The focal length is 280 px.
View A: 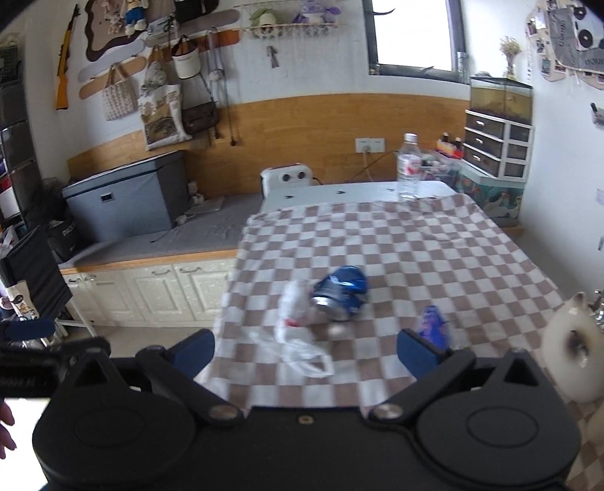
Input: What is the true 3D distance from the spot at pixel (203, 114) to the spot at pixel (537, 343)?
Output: 158.9 centimetres
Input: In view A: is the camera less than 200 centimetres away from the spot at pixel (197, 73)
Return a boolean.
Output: True
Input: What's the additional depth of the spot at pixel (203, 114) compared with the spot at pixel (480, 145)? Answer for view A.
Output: 19.1 centimetres
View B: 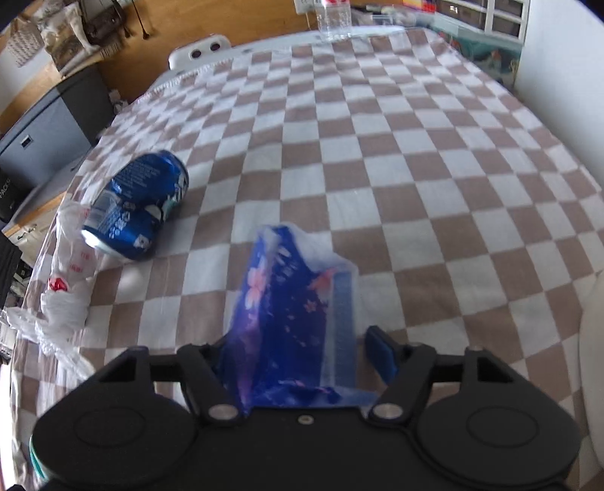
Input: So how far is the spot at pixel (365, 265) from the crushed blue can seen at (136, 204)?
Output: 18.1 centimetres
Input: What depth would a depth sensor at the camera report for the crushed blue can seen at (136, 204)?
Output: 19.1 centimetres
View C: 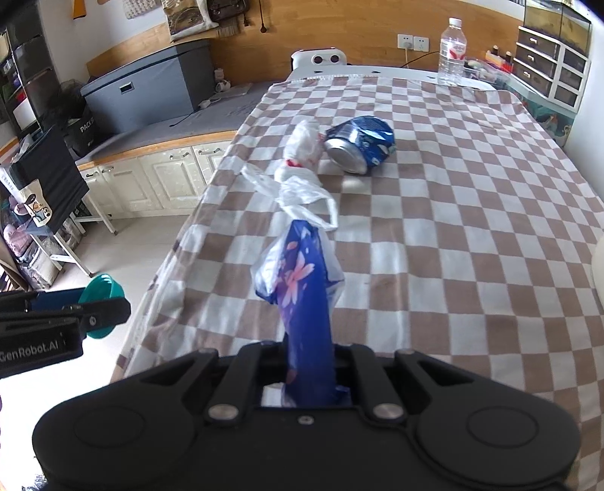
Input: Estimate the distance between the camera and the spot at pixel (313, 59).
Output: 89.6 centimetres
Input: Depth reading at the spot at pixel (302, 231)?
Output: 11.5 centimetres
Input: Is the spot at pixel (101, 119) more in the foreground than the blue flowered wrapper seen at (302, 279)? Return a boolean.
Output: False
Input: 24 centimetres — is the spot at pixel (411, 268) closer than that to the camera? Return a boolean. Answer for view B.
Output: True
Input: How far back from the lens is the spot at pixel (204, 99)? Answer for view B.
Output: 36.6 centimetres
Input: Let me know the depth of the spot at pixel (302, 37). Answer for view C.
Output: 108.5 centimetres
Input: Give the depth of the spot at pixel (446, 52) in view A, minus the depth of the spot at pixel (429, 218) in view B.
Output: 100.7 centimetres
